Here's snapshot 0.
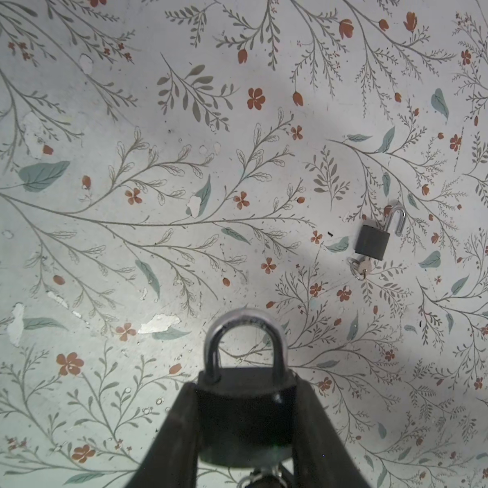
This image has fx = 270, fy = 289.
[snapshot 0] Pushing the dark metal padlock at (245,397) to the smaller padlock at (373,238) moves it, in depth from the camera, farther
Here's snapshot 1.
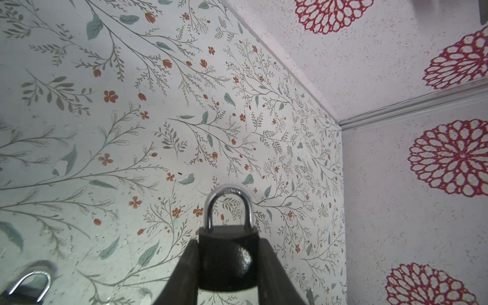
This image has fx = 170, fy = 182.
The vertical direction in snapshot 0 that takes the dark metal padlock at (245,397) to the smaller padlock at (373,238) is up.
